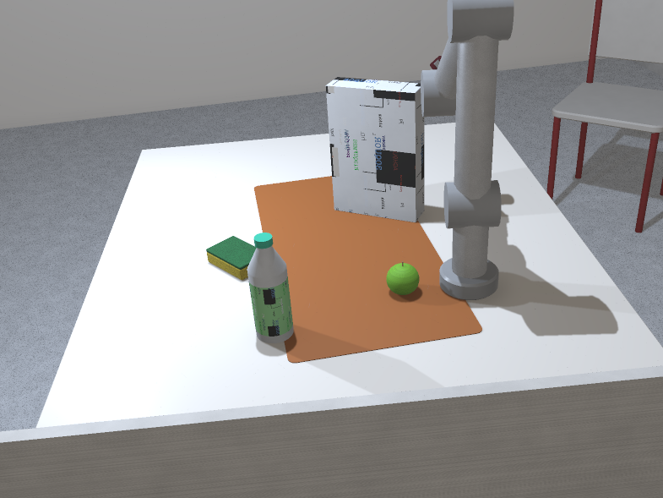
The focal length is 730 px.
Please determine whether the bottle at (269, 292) is closer to the camera than the sponge at (231, 256).
[A] Yes
[B] No
[A]

Which has the larger depth value, the spot at (411, 150) or the spot at (160, 366)?
[A] the spot at (411, 150)
[B] the spot at (160, 366)
[A]

So which is further, the spot at (137, 340) or the box at (377, 147)?
[A] the box at (377, 147)
[B] the spot at (137, 340)
[A]

Under 0.76 m from the camera, the spot at (512, 216)?
[A] Yes
[B] No
[B]

Seen from the camera, which is farther off, the spot at (302, 340) or the spot at (361, 205)?
[A] the spot at (361, 205)
[B] the spot at (302, 340)
[A]

